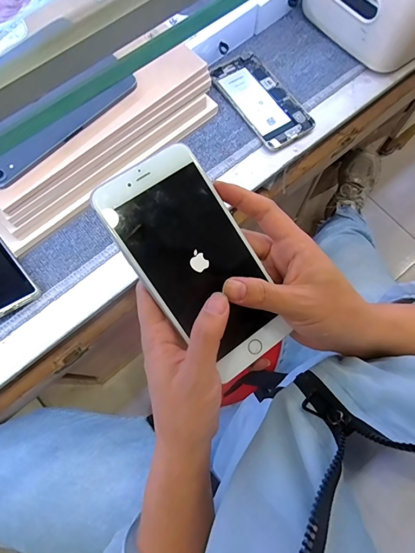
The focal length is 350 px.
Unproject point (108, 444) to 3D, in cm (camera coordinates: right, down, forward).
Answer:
(-11.9, 20.1, 42.0)

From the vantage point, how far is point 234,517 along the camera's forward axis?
0.194m

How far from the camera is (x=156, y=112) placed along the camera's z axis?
0.407 m

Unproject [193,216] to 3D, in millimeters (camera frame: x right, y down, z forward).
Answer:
(-9, -41, 240)

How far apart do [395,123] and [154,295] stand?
3.567 ft

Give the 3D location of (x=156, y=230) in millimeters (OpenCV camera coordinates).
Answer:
(-34, -30, 233)

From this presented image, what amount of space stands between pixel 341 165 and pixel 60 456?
39.66 inches

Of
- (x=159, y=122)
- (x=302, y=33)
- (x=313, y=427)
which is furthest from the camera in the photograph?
(x=302, y=33)

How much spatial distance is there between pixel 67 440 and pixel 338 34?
65.0 centimetres

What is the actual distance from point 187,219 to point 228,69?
0.368 m

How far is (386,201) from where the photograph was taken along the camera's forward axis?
140.9cm

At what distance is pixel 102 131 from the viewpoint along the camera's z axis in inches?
15.15

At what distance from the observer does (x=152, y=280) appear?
0.761 ft

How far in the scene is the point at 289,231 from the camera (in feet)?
0.795

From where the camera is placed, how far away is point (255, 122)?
18.50 inches

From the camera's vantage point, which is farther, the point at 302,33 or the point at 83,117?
the point at 302,33

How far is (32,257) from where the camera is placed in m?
0.419

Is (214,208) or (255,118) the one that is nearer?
(214,208)

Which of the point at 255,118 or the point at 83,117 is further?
the point at 255,118

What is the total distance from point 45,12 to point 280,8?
0.326 meters

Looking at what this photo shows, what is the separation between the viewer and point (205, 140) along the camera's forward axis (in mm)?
465

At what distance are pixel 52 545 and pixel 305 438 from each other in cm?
33.0

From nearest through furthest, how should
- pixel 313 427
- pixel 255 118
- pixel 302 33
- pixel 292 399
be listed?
pixel 313 427 < pixel 292 399 < pixel 255 118 < pixel 302 33
